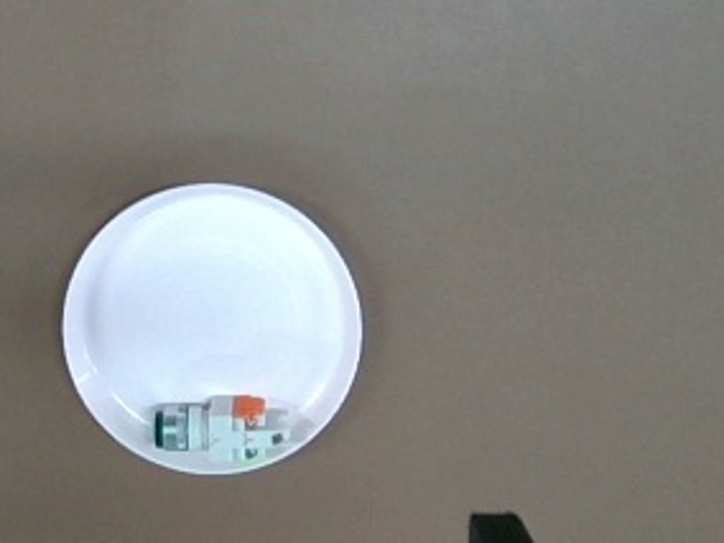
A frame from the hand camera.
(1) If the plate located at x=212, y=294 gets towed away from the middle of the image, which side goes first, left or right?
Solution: left
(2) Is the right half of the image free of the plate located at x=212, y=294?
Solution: yes
